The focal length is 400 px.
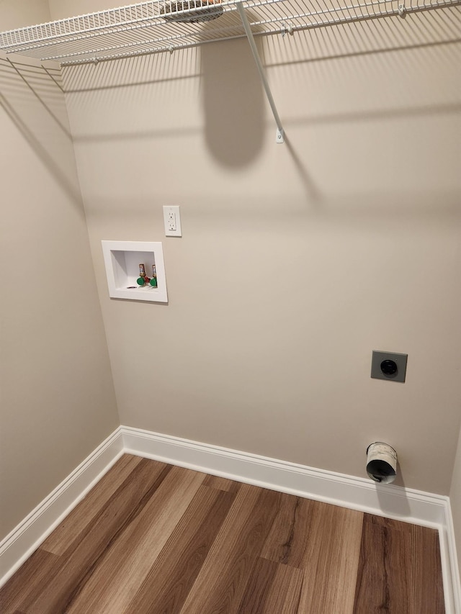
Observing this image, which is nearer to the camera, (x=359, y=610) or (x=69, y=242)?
(x=359, y=610)

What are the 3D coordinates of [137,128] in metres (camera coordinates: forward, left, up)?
(1.49, 0.34, 0.66)

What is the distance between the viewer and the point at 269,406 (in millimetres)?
1694

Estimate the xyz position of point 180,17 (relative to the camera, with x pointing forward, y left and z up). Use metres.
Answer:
(1.03, 0.13, 0.74)

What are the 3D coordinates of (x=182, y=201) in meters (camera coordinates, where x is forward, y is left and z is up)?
(1.52, 0.18, 0.40)

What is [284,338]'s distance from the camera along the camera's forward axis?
156 cm

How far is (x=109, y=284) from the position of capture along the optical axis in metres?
1.77

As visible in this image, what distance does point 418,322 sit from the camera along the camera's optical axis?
1352mm

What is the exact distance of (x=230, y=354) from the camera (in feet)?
5.50

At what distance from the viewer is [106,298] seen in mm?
1812

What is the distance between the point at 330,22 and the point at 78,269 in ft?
4.12

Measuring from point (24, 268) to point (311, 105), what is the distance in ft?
3.69

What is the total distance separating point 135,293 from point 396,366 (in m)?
1.07

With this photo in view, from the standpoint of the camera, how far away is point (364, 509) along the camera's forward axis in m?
1.65

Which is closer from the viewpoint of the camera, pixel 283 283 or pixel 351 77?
pixel 351 77

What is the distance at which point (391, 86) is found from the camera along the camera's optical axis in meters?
1.17

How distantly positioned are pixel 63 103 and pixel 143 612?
185 cm

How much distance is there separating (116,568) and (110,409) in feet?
2.31

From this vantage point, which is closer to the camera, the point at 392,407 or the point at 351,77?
the point at 351,77

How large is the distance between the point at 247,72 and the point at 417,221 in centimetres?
72

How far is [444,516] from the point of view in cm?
152
